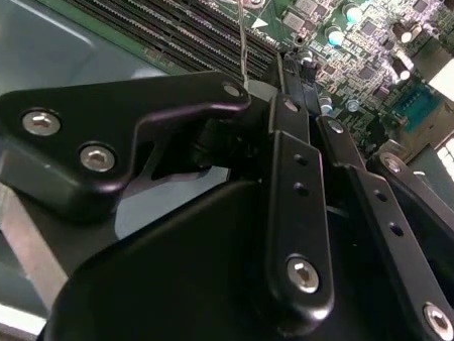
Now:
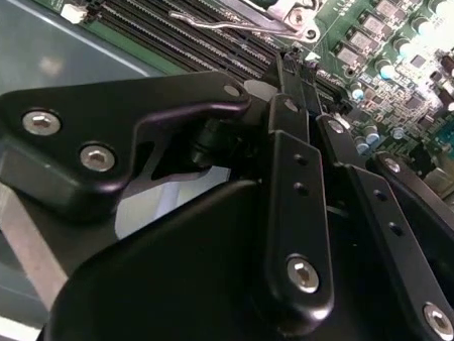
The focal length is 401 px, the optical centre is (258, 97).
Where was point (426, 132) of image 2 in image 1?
[382, 105]
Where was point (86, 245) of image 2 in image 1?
on the gripper
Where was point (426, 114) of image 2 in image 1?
[381, 85]
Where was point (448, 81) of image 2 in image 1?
[401, 49]
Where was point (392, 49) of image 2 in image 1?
[341, 15]
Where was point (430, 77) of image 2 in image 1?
[382, 45]
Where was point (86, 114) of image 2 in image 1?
on the gripper
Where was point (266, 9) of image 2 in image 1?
out of view
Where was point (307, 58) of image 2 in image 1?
[254, 24]
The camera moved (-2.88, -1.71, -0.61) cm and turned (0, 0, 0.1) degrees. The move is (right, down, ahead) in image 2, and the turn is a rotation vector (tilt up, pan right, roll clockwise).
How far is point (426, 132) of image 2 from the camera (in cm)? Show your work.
In image 1: (382, 105)
Lens distortion: small
Corrected for the turn = (382, 105) rotated by (0, 0, -0.1) degrees = (382, 105)
Shift in x = 382 - 426 = -44 px
Pixels from centre = 382 - 258 = 124 px
Depth = (focal length * move right - pixels from centre * move ahead) / shift = (401 * (-2.88) - 124 * (-0.61)) / (-44) = (-1154.88 - (-75.64)) / (-44) = -1079.24 / (-44) = 24.5 cm
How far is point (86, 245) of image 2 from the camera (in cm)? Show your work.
In image 1: it moves with the camera, so can't triangulate
Depth by eye ~ 6.7 cm
